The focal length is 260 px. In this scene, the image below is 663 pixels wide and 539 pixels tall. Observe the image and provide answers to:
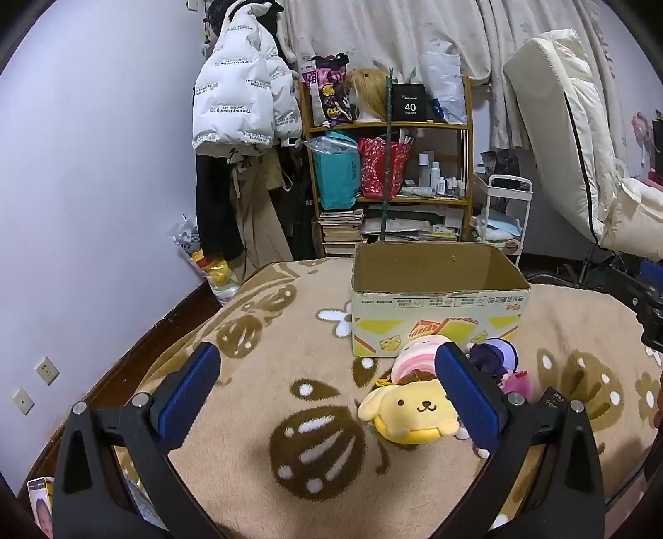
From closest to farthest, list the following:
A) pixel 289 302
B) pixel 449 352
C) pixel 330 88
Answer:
pixel 449 352 → pixel 289 302 → pixel 330 88

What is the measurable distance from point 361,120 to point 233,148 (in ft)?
1.803

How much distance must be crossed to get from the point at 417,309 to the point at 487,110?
48.82 inches

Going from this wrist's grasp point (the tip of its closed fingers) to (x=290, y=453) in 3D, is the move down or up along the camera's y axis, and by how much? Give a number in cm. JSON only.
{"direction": "down", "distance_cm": 16.8}

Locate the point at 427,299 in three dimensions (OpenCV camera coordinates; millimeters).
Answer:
(113, 33, 277)

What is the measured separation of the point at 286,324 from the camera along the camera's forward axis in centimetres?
42.3

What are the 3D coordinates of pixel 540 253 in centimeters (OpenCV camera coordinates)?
(126.6, -10.4, 113.2)

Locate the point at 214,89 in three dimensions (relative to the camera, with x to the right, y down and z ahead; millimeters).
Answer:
(-371, -591, 618)

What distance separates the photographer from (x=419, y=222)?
1091mm

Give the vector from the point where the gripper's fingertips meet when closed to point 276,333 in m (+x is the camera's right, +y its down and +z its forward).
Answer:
(-0.085, 0.069, 0.274)

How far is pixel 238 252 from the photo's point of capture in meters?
1.092

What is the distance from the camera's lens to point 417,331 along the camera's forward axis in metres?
0.304

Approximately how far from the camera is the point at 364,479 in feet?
0.646

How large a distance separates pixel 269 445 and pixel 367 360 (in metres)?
0.174

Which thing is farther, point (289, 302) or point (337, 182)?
point (337, 182)

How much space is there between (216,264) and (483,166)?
1.289m

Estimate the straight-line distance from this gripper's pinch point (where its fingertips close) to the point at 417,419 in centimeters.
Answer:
14.5

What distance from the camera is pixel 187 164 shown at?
1.039m

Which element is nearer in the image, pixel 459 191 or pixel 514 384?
pixel 514 384

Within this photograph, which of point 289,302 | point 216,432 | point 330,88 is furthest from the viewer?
point 330,88

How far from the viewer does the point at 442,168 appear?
1.095 m

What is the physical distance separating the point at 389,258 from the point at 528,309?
0.301 metres

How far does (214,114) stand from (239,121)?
0.089m

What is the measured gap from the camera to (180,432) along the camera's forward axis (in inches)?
2.41

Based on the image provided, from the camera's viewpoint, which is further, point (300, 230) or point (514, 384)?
point (300, 230)

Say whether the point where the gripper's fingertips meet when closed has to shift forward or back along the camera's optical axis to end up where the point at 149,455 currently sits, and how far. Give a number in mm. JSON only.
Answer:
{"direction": "back", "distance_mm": 91}

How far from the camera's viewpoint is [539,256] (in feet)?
3.717
